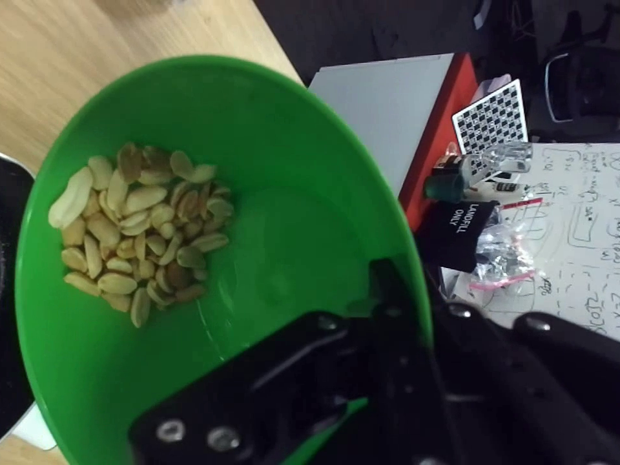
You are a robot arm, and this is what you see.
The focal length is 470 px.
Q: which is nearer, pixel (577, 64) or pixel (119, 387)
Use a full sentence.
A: Looking at pixel (577, 64) and pixel (119, 387), the camera sits closer to pixel (119, 387).
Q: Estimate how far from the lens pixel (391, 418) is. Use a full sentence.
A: From the lens, pixel (391, 418) is about 7.9 cm away.
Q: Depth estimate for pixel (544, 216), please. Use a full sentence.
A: Measured from the camera, pixel (544, 216) is 157.6 cm away.
